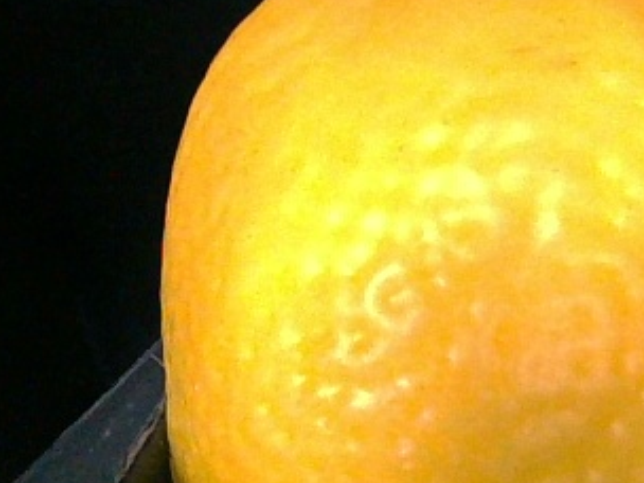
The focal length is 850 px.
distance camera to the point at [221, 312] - 67 mm
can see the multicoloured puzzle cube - no
